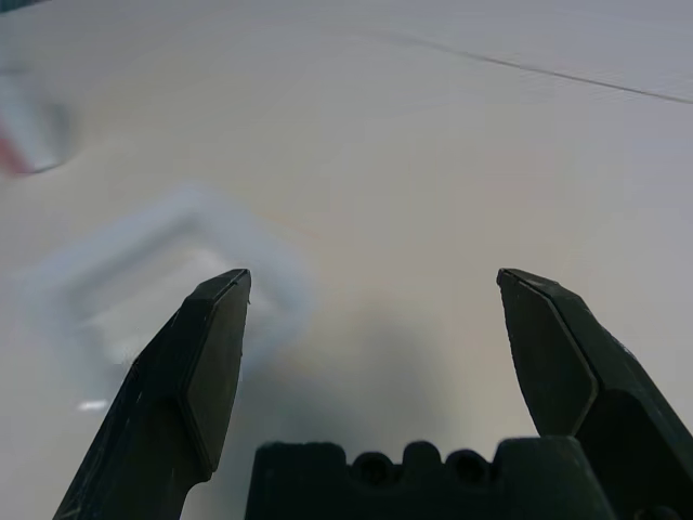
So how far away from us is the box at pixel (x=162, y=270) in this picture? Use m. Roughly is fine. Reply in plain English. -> Along the camera's viewing axis, the box at pixel (x=162, y=270) is 0.27 m out.
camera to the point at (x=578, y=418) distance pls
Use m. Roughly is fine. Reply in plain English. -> The estimated depth of the point at (x=578, y=418) from the camera is 0.08 m.
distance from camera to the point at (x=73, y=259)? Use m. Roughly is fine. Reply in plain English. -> The estimated depth of the point at (x=73, y=259) from the camera is 0.28 m.
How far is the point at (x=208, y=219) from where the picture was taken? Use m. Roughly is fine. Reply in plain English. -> The point at (x=208, y=219) sits 0.29 m from the camera.
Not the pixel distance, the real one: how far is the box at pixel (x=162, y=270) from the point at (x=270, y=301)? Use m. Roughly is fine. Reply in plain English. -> The direct distance between the box at pixel (x=162, y=270) and the point at (x=270, y=301) works out to 0.08 m.
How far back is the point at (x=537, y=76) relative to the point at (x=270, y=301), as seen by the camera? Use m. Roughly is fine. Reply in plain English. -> The depth of the point at (x=537, y=76) minus the depth of the point at (x=270, y=301) comes out to 0.17 m.
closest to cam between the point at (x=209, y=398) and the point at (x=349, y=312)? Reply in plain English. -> Of the two, the point at (x=209, y=398) and the point at (x=349, y=312), the one nearest the camera is the point at (x=209, y=398).
